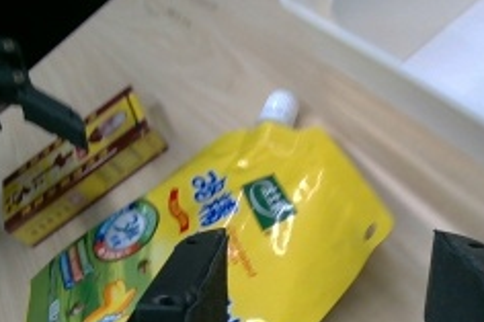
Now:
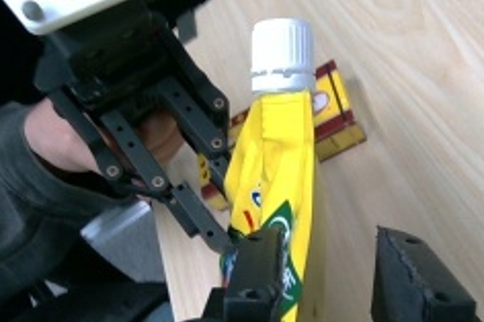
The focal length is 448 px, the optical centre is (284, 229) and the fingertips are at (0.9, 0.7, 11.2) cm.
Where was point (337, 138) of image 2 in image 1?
[137, 148]
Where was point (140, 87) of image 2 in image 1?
out of view
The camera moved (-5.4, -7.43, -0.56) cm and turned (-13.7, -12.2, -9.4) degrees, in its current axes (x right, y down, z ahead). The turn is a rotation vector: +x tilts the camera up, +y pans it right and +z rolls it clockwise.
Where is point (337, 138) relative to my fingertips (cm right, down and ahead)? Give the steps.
Same point in image 1: (137, 148)
Lens distortion: small
Without the rotation = (137, 148) rotated by (13.7, 12.2, 9.4) degrees = (254, 20)
Parallax in y = 20 - 138 = -118 px
Pixels from centre = 20 - 229 = -209 px
Depth = (focal length * move down - pixels from centre * move ahead) / parallax = (448 * (-7.43) - (-209) * (-0.56)) / (-118) = (-3328.64 - 117.04) / (-118) = -3445.68 / (-118) = 29.2 cm
Right of the camera = (x - centre x) * depth / focal length = (337 - 284) * 29.2 / 448 = 3.5 cm
Down from the camera = (y - centre y) * depth / focal length = (138 - 229) * 29.2 / 448 = -5.9 cm
From the fingertips = (right, down, depth) - fingertips = (3.5, -5.9, 29.2) - (0.9, 0.7, 11.2) = (2.6, -6.6, 18.0) cm
Between the fingers? no
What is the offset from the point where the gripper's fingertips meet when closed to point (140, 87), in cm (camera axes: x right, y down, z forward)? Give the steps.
Same point in image 1: out of view, so can't triangulate
Depth ≈ 23.3 cm
Right of the camera ≈ -7.6 cm
Down from the camera ≈ -7.5 cm
From the fingertips = (right, down, depth) - fingertips = (-7.6, -7.5, 23.3) - (0.9, 0.7, 11.2) = (-8.5, -8.2, 12.1) cm
Between the fingers? no
